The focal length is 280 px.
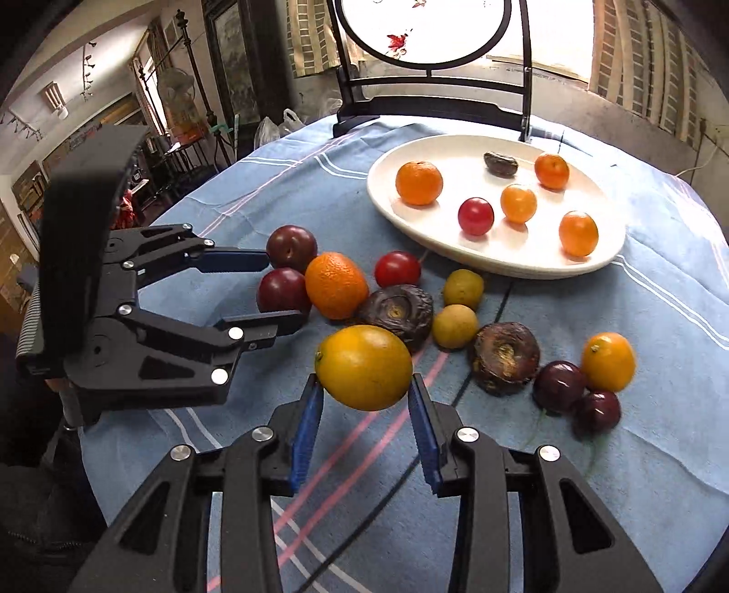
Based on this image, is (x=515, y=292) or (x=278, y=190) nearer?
(x=515, y=292)

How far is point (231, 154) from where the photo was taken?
1689mm

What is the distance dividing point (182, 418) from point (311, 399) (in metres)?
0.122

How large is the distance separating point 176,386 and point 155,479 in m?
0.053

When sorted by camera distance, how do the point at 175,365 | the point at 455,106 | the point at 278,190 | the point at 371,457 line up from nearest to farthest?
1. the point at 175,365
2. the point at 371,457
3. the point at 278,190
4. the point at 455,106

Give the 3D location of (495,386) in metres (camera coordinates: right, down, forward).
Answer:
(0.066, 0.039, 0.129)

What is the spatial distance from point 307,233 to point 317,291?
0.218 ft

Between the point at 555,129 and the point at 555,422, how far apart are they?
1.925 ft

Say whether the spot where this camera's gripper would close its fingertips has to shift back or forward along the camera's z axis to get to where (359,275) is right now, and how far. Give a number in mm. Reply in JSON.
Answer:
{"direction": "forward", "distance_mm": 43}

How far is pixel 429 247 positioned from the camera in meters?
0.190

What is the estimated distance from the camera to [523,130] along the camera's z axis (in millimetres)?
303

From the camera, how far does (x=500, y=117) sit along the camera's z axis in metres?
0.340

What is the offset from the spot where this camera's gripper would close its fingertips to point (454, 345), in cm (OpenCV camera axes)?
(4.9, -1.7, 2.3)

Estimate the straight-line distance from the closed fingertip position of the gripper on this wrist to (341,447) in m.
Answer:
0.037

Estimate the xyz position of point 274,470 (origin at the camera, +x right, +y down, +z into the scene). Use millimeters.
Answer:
(-25, 43, 64)

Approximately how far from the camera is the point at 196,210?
35.5cm

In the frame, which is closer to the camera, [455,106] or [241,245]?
[241,245]

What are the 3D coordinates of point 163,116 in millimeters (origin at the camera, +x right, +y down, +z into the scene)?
(-2362, -2268, 2016)

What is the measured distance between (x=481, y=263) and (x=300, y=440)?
14.3 cm

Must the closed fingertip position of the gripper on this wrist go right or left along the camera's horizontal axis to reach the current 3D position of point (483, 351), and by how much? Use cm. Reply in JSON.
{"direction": "right", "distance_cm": 6.0}

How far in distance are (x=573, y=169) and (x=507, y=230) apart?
156mm

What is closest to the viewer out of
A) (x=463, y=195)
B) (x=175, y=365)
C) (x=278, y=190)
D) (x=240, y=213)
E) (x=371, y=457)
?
(x=175, y=365)

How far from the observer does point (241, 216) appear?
0.274 meters

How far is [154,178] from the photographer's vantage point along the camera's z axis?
2.604 meters

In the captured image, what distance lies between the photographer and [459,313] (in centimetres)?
15.2

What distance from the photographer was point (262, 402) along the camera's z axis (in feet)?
0.506

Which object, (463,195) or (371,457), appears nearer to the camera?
(371,457)
